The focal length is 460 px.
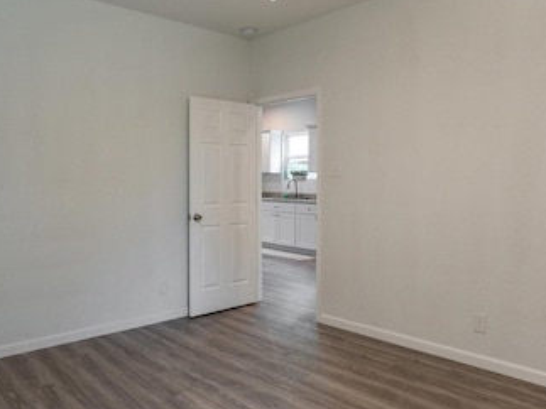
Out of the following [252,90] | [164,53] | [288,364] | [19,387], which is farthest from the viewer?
[252,90]

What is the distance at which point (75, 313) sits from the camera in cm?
377

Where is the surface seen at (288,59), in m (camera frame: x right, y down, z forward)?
(0.14, -1.47, 4.68)

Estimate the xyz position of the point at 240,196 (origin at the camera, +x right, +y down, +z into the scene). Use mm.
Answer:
(-363, -86, 4921)

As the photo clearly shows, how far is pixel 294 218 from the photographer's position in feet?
27.0

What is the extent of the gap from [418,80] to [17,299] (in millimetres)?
3578

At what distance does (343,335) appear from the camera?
414cm

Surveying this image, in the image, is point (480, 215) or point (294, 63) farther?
point (294, 63)

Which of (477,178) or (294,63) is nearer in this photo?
(477,178)

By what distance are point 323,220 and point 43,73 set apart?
274cm

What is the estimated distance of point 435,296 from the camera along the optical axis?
3705 mm

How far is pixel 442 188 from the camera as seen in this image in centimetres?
365

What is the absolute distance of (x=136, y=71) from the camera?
4072 mm

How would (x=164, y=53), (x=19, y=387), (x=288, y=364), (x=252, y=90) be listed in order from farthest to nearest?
(x=252, y=90) → (x=164, y=53) → (x=288, y=364) → (x=19, y=387)

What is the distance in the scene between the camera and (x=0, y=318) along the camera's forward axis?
132 inches

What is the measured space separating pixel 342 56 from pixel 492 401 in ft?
9.56

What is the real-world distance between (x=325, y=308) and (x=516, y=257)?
5.67ft

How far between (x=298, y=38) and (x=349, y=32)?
0.61m

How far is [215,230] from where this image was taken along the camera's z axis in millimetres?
4705

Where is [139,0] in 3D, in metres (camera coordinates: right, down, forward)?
(-1.15, -1.75, 3.82)

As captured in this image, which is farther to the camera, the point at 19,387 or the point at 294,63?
the point at 294,63

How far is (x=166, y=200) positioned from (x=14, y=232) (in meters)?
1.39

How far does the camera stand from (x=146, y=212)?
13.8ft
